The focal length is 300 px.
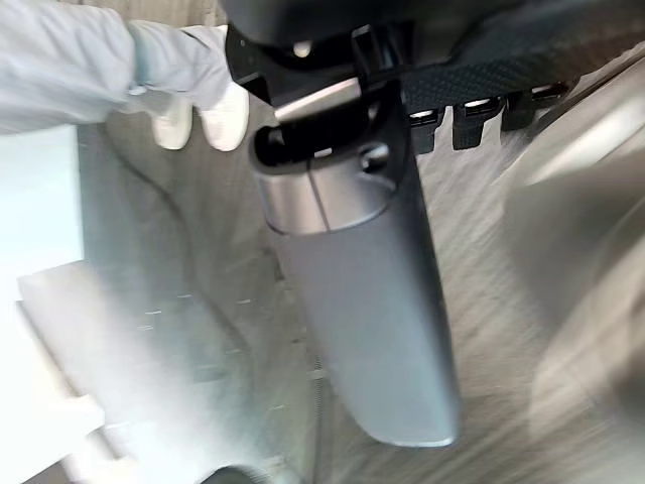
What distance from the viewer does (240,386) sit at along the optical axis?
949 millimetres

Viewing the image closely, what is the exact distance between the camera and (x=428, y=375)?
2.77 inches

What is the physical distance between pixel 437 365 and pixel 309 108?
61 mm

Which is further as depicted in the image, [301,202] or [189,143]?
[189,143]

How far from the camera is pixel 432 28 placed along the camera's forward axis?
0.047m

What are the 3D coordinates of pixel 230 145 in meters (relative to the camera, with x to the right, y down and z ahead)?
(-0.241, -0.243, 0.734)

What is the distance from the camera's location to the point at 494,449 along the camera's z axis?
2.079 feet

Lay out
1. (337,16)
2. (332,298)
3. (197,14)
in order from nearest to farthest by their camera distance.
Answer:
1. (337,16)
2. (332,298)
3. (197,14)

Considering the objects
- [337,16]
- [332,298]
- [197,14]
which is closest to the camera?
[337,16]

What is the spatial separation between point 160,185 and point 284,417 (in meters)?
0.787

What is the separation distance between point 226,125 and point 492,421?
0.869 metres

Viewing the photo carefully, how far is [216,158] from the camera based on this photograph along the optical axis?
0.783m

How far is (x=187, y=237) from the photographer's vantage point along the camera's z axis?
0.915 meters

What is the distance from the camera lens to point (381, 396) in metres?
0.074

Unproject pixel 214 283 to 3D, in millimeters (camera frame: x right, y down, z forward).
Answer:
(-347, 112, 908)

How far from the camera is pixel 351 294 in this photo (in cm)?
5.9

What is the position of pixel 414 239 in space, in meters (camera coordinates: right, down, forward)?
(0.015, -0.001, 0.055)

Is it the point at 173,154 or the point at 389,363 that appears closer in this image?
the point at 389,363

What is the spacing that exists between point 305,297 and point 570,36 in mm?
68

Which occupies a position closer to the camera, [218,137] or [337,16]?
[337,16]

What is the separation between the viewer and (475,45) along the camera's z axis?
0.050 m

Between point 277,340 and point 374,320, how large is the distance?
2.725 ft
